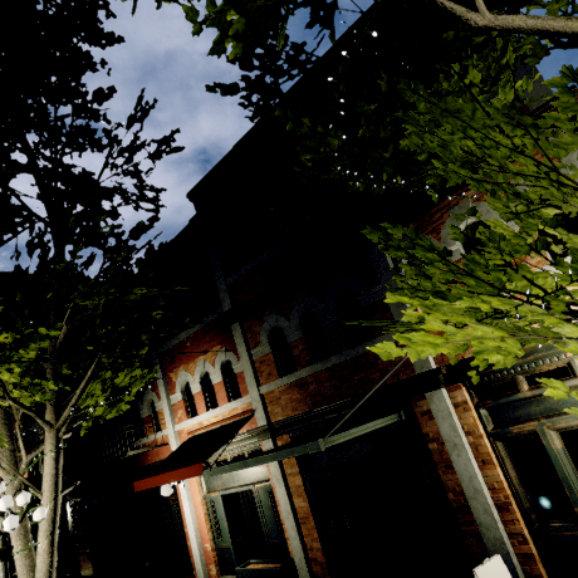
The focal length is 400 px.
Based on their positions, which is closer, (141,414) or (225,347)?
(225,347)

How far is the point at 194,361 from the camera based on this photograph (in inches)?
457

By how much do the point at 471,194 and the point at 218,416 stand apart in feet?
26.5

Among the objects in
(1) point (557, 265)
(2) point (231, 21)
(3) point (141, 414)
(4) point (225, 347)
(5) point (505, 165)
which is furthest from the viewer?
(3) point (141, 414)

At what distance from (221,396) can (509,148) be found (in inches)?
376

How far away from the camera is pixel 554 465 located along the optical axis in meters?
5.79

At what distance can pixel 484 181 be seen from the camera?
3.14 meters

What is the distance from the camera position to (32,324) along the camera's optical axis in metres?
10.00

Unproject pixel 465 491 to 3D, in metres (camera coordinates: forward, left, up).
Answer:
(6.18, -2.66, -3.13)

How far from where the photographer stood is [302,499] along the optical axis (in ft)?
27.3

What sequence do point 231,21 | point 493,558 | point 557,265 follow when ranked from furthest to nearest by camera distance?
point 493,558, point 231,21, point 557,265

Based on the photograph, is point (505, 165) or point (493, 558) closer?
point (505, 165)

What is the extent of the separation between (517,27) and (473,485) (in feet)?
19.5

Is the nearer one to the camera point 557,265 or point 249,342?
point 557,265

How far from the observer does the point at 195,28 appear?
229 cm

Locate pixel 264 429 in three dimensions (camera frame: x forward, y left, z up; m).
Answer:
(8.64, 0.58, -3.12)

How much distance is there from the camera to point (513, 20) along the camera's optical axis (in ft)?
8.10

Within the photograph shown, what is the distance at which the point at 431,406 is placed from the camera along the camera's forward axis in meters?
6.61

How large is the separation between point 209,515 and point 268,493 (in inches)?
99.8

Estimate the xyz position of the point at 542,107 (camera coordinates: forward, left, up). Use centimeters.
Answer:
(588, -338, 242)

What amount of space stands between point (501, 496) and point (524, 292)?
15.2 ft

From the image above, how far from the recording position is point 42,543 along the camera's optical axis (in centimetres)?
695

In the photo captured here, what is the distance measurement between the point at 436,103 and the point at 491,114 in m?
0.36
